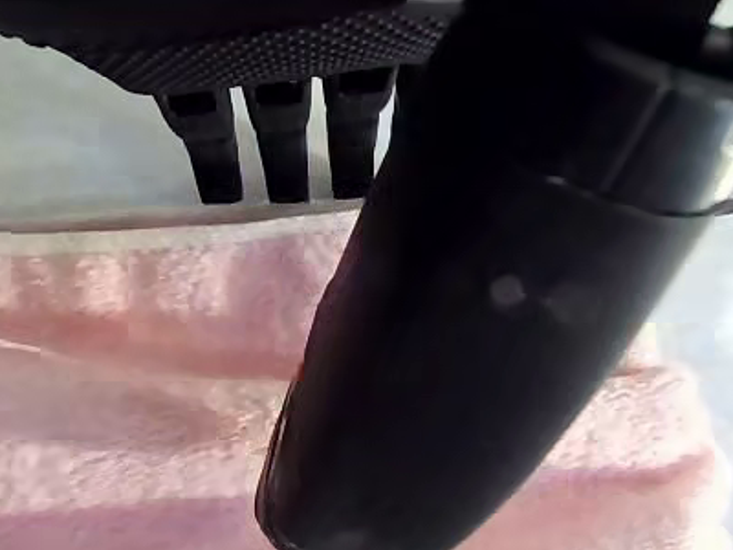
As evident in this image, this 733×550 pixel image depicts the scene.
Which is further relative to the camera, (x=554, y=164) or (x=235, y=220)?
(x=235, y=220)

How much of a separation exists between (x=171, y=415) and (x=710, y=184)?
13.9cm

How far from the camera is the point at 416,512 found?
6.4 cm

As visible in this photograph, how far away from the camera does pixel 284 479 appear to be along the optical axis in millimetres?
71

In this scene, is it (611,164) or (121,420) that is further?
(121,420)

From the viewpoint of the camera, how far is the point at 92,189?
0.589 feet

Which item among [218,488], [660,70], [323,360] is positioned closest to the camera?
[660,70]

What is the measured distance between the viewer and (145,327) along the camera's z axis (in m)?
0.158

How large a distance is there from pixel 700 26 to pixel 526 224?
0.060 ft

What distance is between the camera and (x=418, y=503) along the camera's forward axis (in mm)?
63

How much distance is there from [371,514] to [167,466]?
97 mm

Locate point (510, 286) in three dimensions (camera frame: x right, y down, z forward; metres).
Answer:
(0.012, 0.001, 0.047)

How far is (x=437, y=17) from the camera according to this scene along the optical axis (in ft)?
0.197

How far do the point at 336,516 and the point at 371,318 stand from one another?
0.094ft

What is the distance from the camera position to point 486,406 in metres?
0.054

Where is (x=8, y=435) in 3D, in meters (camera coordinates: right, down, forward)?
(-0.094, 0.042, 0.140)

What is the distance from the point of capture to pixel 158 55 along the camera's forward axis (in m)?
0.064

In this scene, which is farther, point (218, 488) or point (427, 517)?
point (218, 488)

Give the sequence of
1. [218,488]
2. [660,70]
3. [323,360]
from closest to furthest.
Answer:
[660,70], [323,360], [218,488]

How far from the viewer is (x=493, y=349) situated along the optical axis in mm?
50

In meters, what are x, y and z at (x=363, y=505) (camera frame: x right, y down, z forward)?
(0.000, 0.027, 0.065)

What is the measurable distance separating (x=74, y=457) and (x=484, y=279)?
136mm

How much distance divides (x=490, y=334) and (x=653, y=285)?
0.014m
